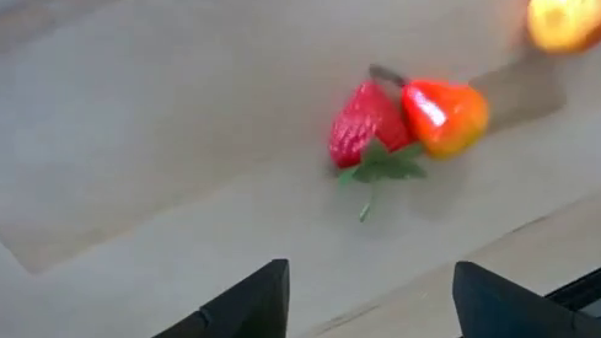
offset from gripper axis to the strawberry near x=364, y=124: 0.001 m right, then 0.036 m up
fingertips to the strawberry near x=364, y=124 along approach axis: 0.049 m
